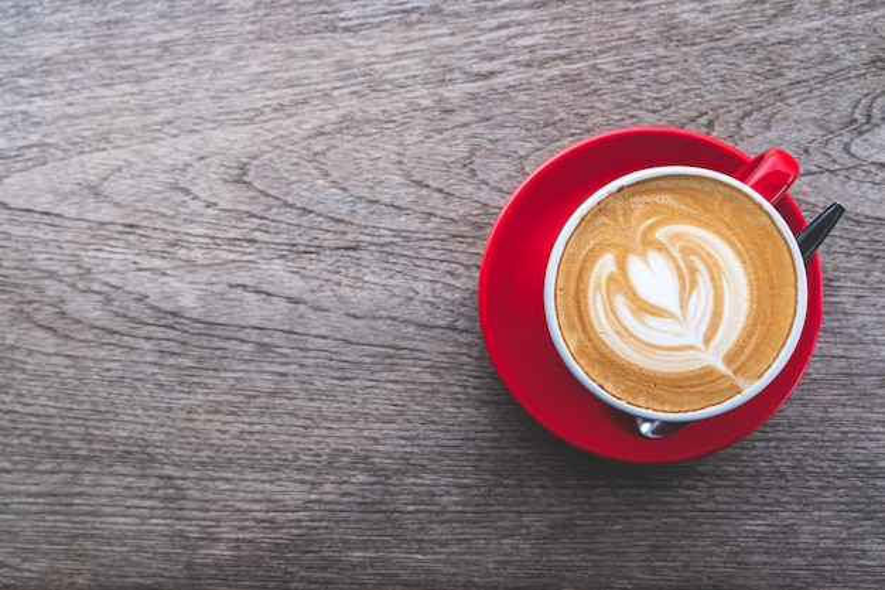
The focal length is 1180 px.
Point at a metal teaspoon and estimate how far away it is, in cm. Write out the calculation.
Pixel: (807, 251)
Opposite edges: (646, 437), (839, 203)
Span in pixels = √((839 − 646)² + (437 − 203)²) = 303 px
Physical span ≈ 12.3 cm
Depth = focal length × physical span / span in pixels = 1180 × 12.3 / 303 = 47.9 cm
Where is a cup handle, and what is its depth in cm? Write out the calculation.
Pixel: (769, 173)
Opposite edges: (735, 178), (798, 167)
Span in pixels = √((798 − 735)² + (178 − 167)²) = 64 px
Physical span ≈ 2.5 cm
Depth = focal length × physical span / span in pixels = 1180 × 2.5 / 64 = 46.1 cm
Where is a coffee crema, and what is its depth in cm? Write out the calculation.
Pixel: (676, 293)
Opposite edges: (560, 330), (789, 256)
Span in pixels = √((789 − 560)² + (330 − 256)²) = 241 px
Physical span ≈ 9.4 cm
Depth = focal length × physical span / span in pixels = 1180 × 9.4 / 241 = 46.0 cm
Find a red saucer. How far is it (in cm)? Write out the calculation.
Pixel: (526, 300)
Opposite edges: (563, 153), (653, 461)
Span in pixels = √((653 − 563)² + (461 − 153)²) = 321 px
Physical span ≈ 13.5 cm
Depth = focal length × physical span / span in pixels = 1180 × 13.5 / 321 = 49.6 cm
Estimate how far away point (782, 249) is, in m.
0.46
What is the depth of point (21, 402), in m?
0.53
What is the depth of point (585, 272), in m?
0.46
